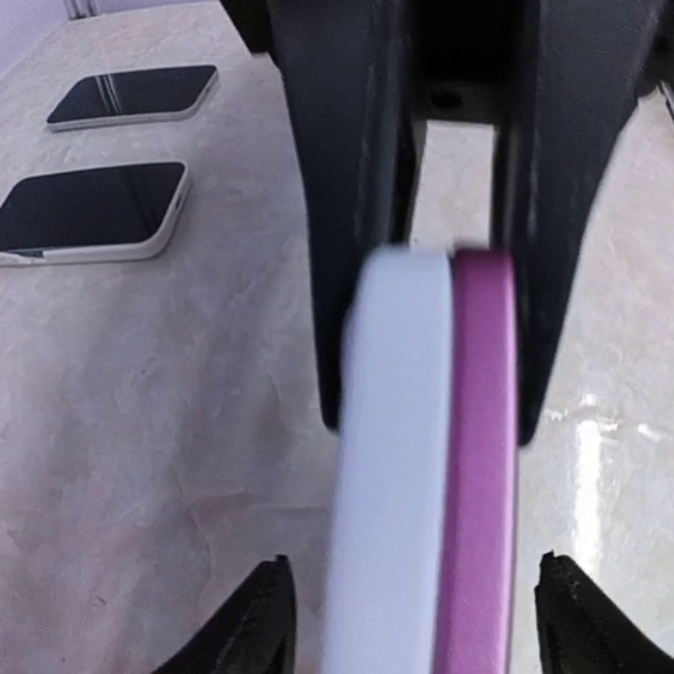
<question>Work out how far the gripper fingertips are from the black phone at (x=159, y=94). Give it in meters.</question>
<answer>roughly 0.387 m</answer>
